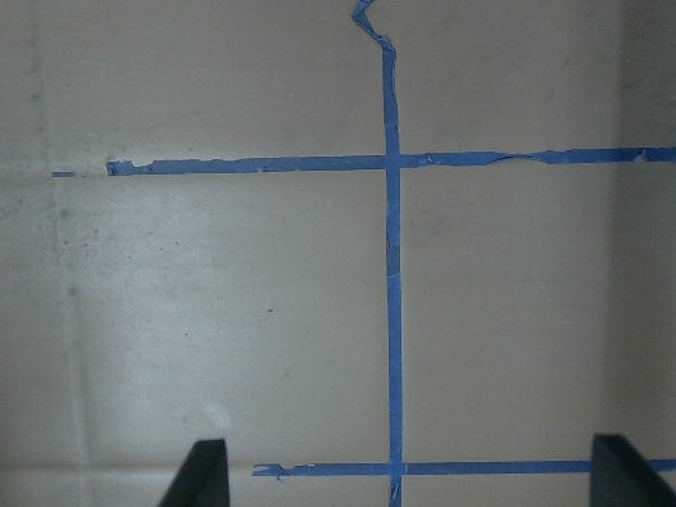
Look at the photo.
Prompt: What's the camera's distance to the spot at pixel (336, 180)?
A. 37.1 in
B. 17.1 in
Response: B

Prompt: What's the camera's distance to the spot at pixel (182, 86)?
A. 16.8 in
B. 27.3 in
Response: A

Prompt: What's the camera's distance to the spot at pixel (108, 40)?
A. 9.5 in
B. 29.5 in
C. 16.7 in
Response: C

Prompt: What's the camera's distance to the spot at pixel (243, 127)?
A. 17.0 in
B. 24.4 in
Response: A

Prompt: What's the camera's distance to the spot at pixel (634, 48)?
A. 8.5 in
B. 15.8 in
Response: B

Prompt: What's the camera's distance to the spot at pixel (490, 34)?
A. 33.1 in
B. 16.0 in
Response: B

